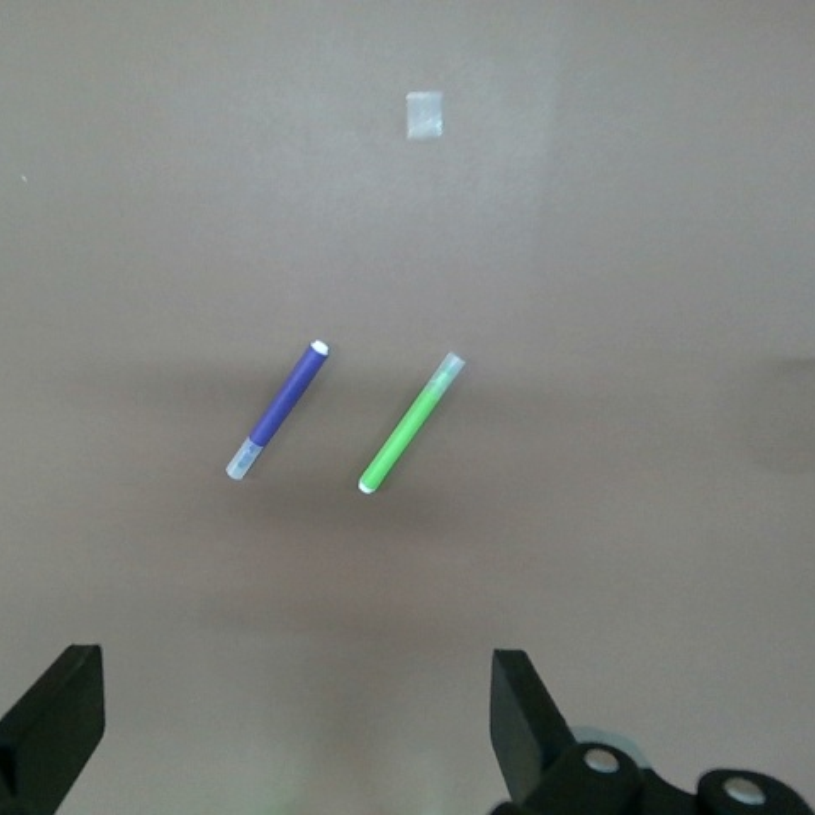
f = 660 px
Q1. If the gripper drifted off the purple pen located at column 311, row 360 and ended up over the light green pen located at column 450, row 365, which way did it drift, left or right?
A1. right

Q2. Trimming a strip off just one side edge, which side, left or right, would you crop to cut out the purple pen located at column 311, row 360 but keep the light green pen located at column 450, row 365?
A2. left

